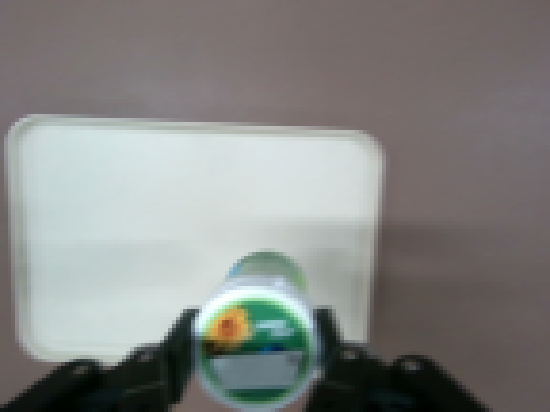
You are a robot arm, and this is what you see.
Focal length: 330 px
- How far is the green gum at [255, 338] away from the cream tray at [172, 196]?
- 0.251 metres.
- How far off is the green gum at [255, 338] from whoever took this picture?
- 0.132 metres.
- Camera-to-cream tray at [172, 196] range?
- 0.351 metres.
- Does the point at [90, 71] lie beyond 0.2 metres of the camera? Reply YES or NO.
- YES.
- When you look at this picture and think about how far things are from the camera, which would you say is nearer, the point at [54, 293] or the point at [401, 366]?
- The point at [401, 366].
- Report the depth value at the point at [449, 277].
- 0.360 metres.
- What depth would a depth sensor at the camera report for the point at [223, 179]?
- 0.348 metres.
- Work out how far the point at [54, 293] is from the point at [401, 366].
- 0.396 metres.
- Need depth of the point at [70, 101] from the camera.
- 0.342 metres.
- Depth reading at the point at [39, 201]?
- 0.354 metres.
